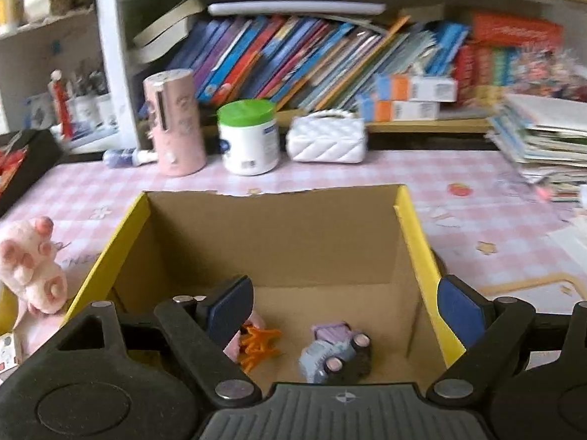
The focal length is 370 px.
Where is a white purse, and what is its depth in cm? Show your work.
Pixel: (327, 136)
Edges: (287, 134), (366, 137)
Size in pixels = √((366 - 287)² + (137 - 134)²) = 79 px
Physical size ≈ 12.7 cm
Distance from the camera = focal length · physical size / size in pixels = 370 · 12.7 / 79 = 59.5 cm
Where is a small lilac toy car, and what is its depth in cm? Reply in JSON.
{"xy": [338, 354], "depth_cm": 26.0}
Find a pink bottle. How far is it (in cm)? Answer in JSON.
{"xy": [177, 138], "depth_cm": 55.2}
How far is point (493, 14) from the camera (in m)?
0.67
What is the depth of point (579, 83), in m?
0.68
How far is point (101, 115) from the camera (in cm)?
77.2
